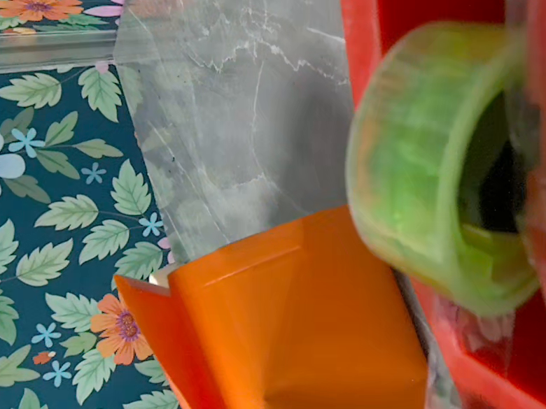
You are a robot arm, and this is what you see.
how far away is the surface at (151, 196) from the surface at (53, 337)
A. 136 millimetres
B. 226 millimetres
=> B
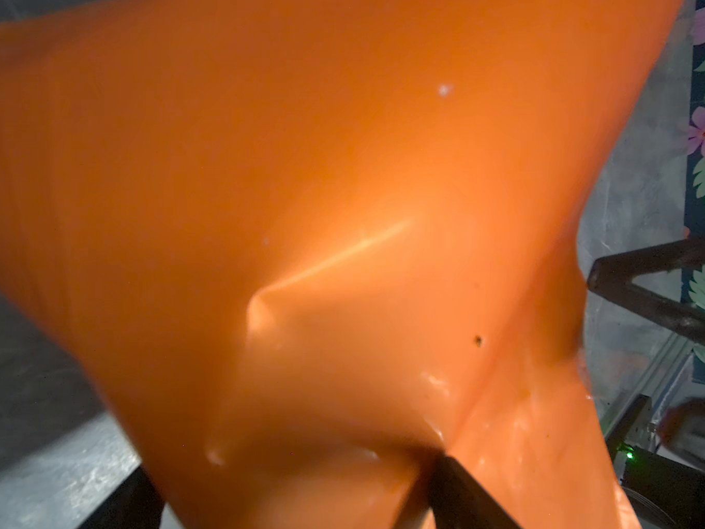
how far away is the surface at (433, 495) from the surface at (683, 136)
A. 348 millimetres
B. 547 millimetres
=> B
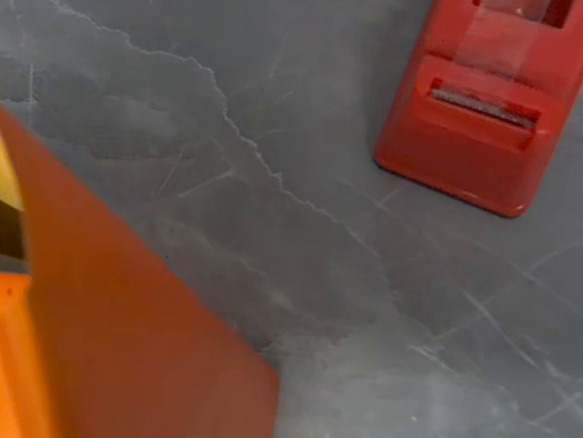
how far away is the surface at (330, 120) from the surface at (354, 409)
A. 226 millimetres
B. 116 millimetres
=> B
